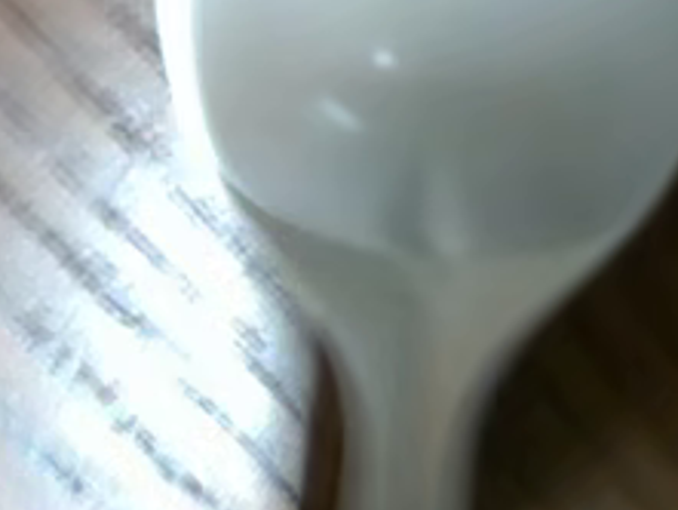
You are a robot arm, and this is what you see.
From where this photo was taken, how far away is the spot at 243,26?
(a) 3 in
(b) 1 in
(a)
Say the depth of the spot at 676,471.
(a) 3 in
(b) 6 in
(a)
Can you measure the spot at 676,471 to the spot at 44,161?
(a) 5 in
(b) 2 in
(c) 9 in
(b)
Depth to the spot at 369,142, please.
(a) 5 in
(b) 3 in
(b)
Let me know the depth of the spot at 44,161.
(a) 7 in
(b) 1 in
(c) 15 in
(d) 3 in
(d)
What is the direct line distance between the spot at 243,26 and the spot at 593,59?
1 in
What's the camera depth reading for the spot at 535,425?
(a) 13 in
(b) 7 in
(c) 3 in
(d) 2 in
(c)
